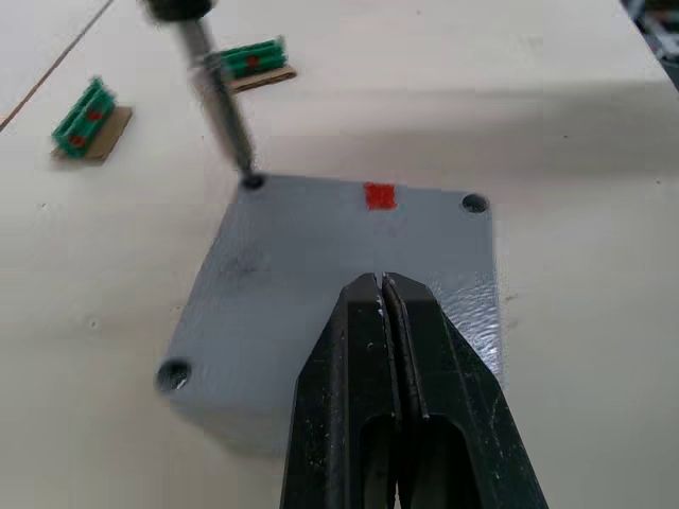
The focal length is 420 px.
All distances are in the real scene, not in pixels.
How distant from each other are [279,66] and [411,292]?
213 mm

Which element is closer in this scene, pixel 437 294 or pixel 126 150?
pixel 437 294

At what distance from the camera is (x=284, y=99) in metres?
0.244

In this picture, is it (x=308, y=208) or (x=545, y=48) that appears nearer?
(x=308, y=208)

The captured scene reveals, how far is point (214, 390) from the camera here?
0.092 metres

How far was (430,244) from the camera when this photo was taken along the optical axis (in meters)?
0.112

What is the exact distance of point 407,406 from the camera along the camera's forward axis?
61mm

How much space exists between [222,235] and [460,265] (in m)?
0.064

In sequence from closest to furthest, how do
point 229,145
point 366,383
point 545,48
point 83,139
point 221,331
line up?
point 366,383 → point 221,331 → point 229,145 → point 83,139 → point 545,48

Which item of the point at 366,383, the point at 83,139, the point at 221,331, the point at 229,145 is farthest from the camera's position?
the point at 83,139

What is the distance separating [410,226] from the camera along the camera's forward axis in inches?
4.56

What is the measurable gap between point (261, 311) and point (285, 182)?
0.046 m

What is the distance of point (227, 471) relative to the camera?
0.428 feet

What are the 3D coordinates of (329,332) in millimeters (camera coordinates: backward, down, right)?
(-81, 15, -2)

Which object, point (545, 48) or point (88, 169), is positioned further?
point (545, 48)

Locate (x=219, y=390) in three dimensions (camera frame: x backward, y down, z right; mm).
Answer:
(-92, 30, -27)

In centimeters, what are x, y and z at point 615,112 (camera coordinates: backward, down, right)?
(-24.0, -8.2, 16.1)

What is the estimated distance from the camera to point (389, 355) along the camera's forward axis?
0.222ft

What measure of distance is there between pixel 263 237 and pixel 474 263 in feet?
0.186

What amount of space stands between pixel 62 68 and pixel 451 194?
276mm

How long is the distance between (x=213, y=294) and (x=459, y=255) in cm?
6.4

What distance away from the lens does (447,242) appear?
112 millimetres

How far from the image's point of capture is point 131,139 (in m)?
0.224
